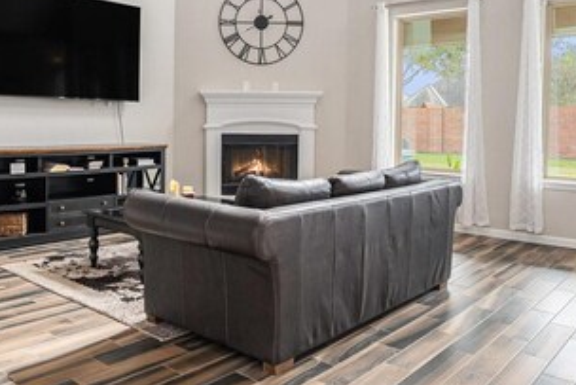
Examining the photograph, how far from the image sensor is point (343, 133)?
23.0 ft

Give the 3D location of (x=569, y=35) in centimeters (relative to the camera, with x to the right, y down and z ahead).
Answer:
(253, -146, 587)

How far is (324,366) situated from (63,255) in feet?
9.02

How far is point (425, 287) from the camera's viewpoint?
405 cm

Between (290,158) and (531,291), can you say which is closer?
(531,291)

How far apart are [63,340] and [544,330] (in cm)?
258

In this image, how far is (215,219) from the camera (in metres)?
2.76

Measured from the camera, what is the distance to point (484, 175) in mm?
6153

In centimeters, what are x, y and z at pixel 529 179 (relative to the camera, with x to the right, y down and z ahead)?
(214, -15, 586)

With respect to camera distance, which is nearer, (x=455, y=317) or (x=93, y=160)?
(x=455, y=317)

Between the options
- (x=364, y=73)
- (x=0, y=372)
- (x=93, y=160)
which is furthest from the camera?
(x=364, y=73)

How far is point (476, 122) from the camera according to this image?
6.11 metres

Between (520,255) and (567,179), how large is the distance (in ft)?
3.24

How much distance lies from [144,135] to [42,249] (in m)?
1.97

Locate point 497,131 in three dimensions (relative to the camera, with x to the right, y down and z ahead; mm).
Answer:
(1952, -601, 6090)

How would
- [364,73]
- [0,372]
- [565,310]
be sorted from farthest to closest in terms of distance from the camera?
[364,73]
[565,310]
[0,372]

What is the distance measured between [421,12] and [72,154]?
385 cm

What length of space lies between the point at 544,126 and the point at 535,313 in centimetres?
263

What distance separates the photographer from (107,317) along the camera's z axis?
3.41 m

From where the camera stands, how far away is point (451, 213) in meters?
4.21

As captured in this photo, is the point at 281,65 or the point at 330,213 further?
the point at 281,65

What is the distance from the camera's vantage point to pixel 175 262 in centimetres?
313

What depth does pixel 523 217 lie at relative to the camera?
19.5 ft
